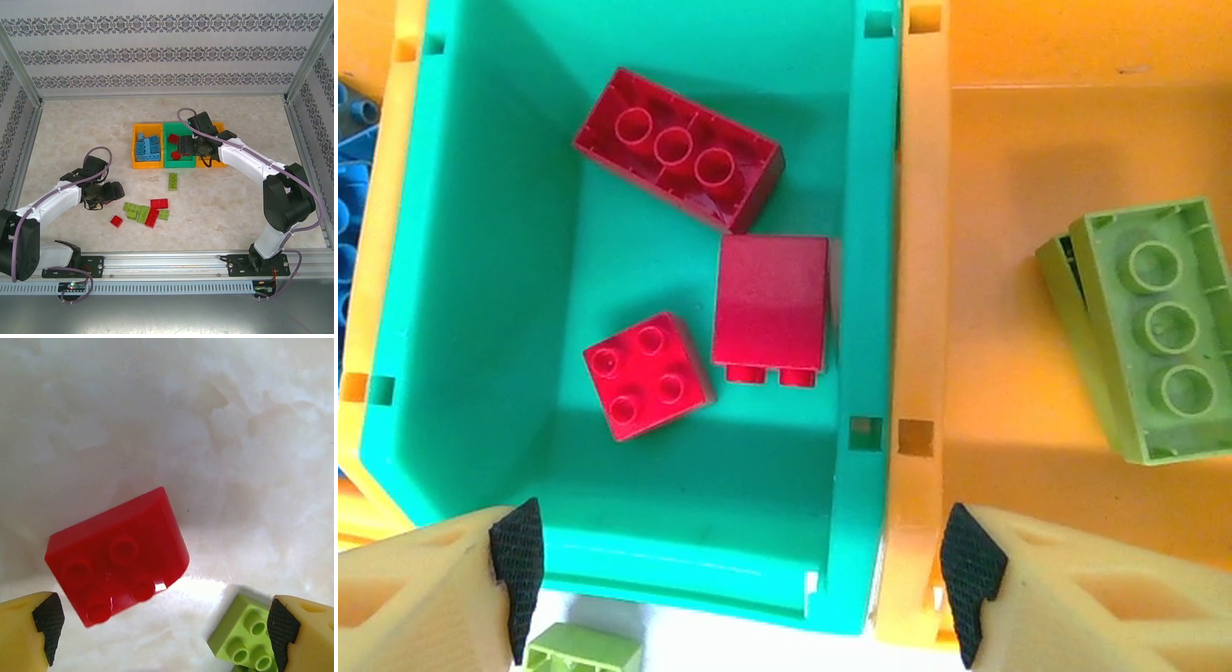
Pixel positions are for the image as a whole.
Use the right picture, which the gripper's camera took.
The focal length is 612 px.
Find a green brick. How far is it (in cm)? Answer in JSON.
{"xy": [1151, 335], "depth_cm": 15.4}
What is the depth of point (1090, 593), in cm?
6.6
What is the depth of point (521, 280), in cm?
19.0
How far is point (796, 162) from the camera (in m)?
0.213
